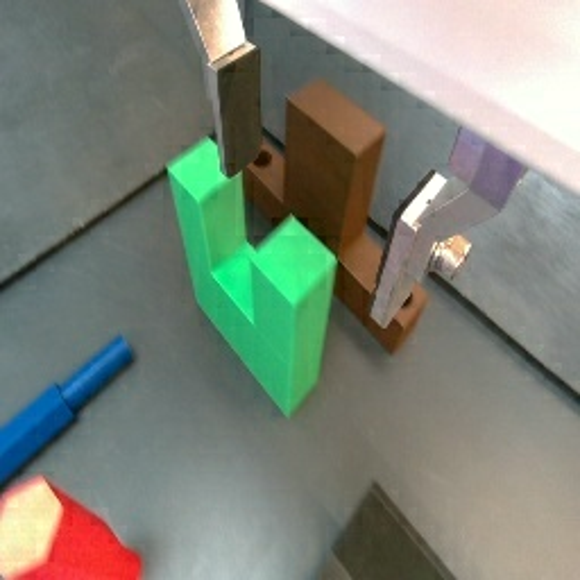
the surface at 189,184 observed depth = 193 millimeters
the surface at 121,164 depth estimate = 319 millimeters
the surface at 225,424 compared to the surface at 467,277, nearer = the surface at 225,424
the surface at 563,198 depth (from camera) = 248 millimeters
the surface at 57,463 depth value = 221 millimeters
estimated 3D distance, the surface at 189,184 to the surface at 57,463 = 157 millimeters
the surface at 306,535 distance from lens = 206 millimeters
